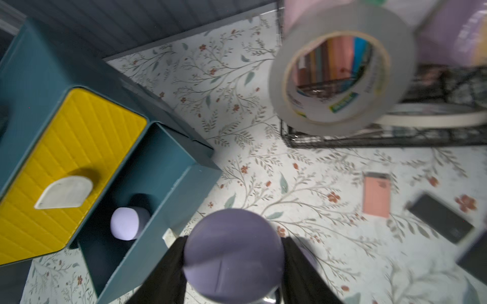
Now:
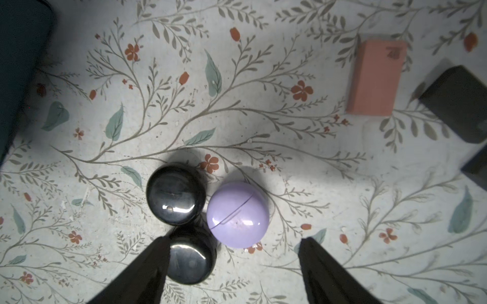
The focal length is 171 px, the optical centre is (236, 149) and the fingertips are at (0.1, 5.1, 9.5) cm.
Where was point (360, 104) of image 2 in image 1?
[369, 208]
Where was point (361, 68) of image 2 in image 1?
[365, 190]
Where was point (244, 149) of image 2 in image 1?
[300, 226]
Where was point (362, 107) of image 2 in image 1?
[371, 210]
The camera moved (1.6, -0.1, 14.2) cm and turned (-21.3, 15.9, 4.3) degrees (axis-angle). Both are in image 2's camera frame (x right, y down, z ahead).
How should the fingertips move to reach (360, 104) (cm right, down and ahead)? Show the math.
Same point in image 1: (369, 208)
Lens distortion: small
Corrected for the turn = (369, 208) rotated by (21.3, -15.9, -4.3) degrees = (302, 132)
Shift in x = 302 − 360 = -58 px
Pixels from centre = 302 − 236 = 66 px
Depth = (focal length × move right − pixels from centre × move ahead) ÷ shift = (171 × 1.6 − 66 × 14.2) ÷ (-58) = (273.6 − 937.2) ÷ (-58) = -663.6 ÷ (-58) = 11.4 cm
Right of the camera ≈ 8.3 cm
Down from the camera ≈ -2.8 cm
From the fingertips = (right, down, depth) − fingertips = (8.3, -2.8, 11.4) − (0.1, 5.1, 9.5) = (8.2, -7.9, 1.9) cm
If I closed now, would that point be between the fingertips? no
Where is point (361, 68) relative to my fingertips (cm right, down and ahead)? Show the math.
Same point in image 1: (365, 190)
Lens distortion: small
Corrected for the turn = (365, 190) rotated by (21.3, -15.9, -4.3) degrees = (301, 117)
Shift in x = 301 − 361 = -60 px
Pixels from centre = 301 − 236 = 65 px
Depth = (focal length × move right − pixels from centre × move ahead) ÷ shift = (171 × 1.6 − 65 × 14.2) ÷ (-60) = (273.6 − 923) ÷ (-60) = -649.4 ÷ (-60) = 10.8 cm
Right of the camera ≈ 8.0 cm
Down from the camera ≈ -4.8 cm
From the fingertips = (right, down, depth) − fingertips = (8.0, -4.8, 10.8) − (0.1, 5.1, 9.5) = (7.9, -9.9, 1.3) cm
If I closed now, would that point be between the fingertips? no
